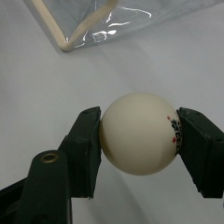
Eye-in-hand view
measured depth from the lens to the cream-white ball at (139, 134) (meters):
0.070
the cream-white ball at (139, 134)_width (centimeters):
3.1
